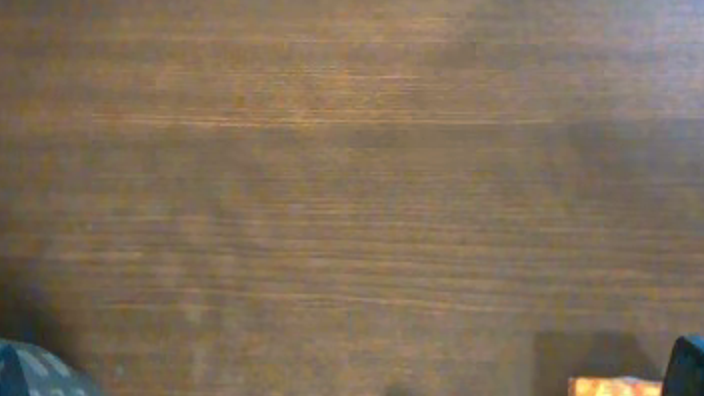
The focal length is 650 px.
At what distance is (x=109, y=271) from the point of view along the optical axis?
0.38 metres

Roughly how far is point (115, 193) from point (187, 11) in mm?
123

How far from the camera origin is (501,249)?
35.5cm

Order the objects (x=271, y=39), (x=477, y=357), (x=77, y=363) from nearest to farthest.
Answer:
(x=477, y=357), (x=77, y=363), (x=271, y=39)

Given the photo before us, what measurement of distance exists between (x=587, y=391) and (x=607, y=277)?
64 millimetres

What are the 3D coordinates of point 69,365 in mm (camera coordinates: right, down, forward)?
(-158, 93, 368)

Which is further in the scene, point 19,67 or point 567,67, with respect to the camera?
point 19,67

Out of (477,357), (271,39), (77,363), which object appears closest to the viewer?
(477,357)

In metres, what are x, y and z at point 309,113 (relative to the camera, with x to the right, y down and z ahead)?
(-0.026, -0.051, 0.383)

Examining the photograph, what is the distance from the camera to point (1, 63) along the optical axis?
0.41 m

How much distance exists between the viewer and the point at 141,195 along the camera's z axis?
385mm

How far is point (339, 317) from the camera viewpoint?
1.173 feet

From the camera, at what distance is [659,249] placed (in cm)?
34.6

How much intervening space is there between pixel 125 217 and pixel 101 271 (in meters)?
0.03

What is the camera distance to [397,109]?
14.88 inches

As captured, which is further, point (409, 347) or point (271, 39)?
point (271, 39)

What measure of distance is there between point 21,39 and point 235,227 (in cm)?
19.7

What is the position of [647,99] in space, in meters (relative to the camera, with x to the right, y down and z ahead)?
(0.166, -0.056, 0.362)

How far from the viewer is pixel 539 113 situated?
1.206 ft

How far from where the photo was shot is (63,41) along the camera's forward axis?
0.41 metres

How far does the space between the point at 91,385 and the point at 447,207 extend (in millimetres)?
215

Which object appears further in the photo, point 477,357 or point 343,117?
point 343,117

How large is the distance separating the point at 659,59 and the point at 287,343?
264 mm
